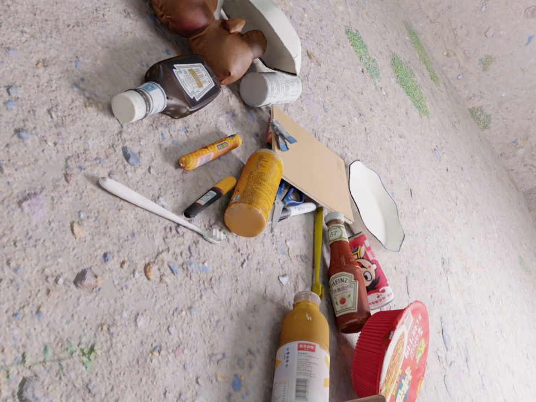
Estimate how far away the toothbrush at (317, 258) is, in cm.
85.1
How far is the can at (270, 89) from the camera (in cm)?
92.1
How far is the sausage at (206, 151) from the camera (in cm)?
72.5
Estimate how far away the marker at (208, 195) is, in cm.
68.3
